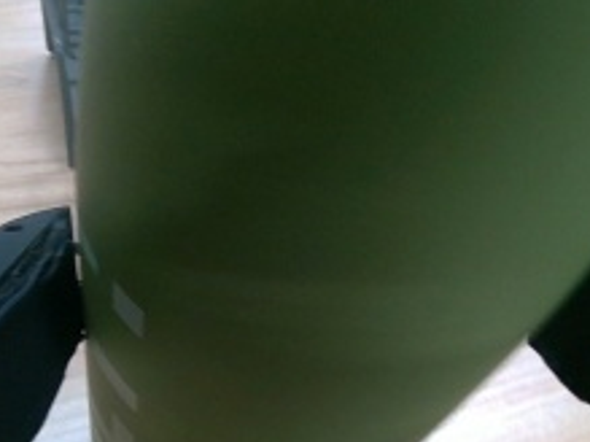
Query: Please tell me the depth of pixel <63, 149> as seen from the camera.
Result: Estimated at 271 mm.
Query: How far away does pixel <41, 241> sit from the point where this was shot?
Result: 84 mm or so.
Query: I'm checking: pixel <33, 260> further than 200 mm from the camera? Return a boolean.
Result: False
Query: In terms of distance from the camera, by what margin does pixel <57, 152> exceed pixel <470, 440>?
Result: Approximately 53 mm.
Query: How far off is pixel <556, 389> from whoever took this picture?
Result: Depth: 240 mm.
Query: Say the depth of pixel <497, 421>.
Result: Pixel <497, 421> sits about 224 mm away.
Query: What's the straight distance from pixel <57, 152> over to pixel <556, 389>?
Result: About 240 mm, straight-line.
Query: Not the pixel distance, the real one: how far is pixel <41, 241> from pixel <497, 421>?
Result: They're about 194 mm apart.
